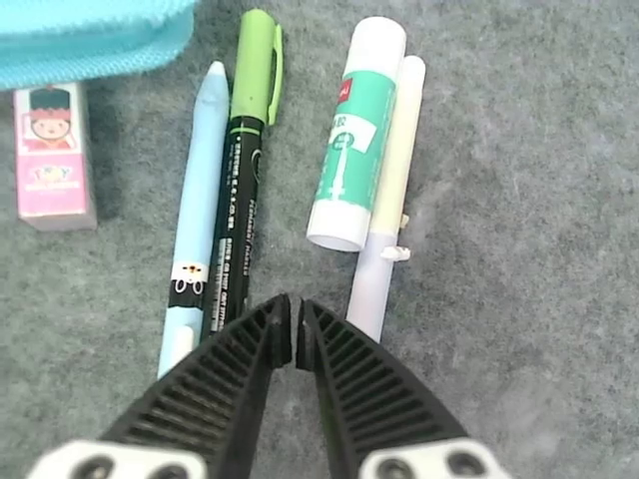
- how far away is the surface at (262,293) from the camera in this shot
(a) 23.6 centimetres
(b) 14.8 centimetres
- (b)
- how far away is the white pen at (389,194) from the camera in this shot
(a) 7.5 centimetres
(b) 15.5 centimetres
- (b)
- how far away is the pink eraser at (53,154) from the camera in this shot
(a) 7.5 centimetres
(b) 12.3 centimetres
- (b)
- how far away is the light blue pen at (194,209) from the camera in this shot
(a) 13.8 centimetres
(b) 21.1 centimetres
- (a)
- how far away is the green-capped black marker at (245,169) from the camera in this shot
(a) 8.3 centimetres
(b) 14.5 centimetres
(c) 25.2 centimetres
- (b)
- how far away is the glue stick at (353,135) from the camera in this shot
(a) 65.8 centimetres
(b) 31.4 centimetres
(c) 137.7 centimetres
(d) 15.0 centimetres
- (d)
